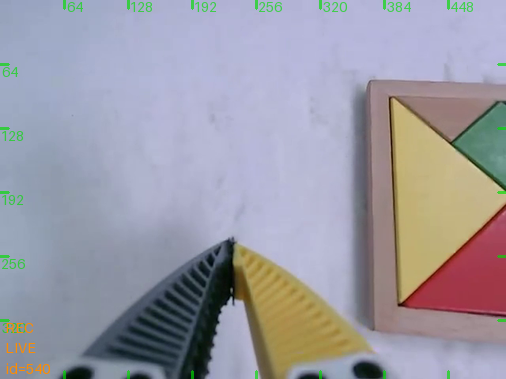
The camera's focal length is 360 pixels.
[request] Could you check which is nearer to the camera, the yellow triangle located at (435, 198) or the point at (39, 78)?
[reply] In the comparison between the yellow triangle located at (435, 198) and the point at (39, 78), the closer to the camera is the yellow triangle located at (435, 198).
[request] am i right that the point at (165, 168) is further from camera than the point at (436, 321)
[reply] Yes.
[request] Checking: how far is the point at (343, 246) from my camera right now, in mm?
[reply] Relative to the camera, the point at (343, 246) sits at a depth of 146 millimeters.
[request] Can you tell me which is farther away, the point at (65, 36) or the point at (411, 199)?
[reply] From the camera's viewpoint, the farther of the point at (65, 36) and the point at (411, 199) is the point at (65, 36).
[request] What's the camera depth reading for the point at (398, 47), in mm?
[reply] The camera sees the point at (398, 47) at a depth of 174 millimeters.
